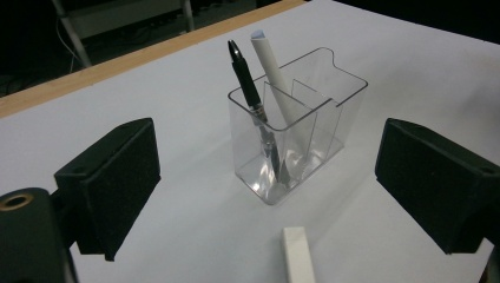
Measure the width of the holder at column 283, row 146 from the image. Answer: 14.4 cm
